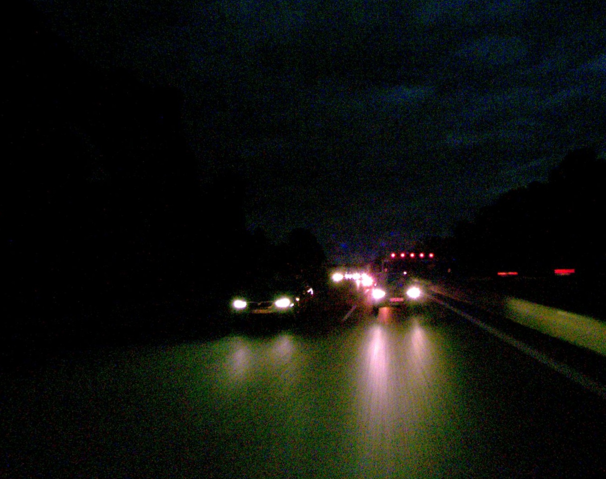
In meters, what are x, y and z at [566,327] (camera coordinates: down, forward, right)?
(1.75, 7.86, 5.29)

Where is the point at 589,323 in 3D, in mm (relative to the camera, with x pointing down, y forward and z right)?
(1469, 6915, 5130)

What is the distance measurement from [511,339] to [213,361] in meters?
6.44

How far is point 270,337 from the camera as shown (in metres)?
11.5

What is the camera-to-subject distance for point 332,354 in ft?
28.2

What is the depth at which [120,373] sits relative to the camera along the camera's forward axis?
26.8 feet

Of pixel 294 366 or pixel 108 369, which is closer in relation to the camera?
pixel 294 366

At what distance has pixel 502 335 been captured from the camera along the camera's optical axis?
960cm

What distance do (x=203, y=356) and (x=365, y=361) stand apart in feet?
11.7

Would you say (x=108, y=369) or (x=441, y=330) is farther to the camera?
(x=441, y=330)

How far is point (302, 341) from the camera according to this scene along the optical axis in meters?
10.5

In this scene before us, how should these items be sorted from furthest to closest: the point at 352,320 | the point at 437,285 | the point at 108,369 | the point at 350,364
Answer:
the point at 437,285, the point at 352,320, the point at 108,369, the point at 350,364

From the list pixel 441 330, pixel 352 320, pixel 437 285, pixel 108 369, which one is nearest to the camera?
pixel 108 369

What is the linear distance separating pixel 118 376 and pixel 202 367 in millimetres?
1305

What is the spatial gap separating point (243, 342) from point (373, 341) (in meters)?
3.18

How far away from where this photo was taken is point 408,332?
36.4ft

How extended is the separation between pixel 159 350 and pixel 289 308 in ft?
13.5

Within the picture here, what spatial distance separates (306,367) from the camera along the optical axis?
24.9 ft

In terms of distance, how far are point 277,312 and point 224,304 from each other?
12190mm

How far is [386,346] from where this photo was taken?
9080 mm

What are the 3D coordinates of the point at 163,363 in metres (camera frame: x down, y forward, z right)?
(2.41, 8.85, -2.67)

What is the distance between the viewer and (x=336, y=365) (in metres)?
7.58
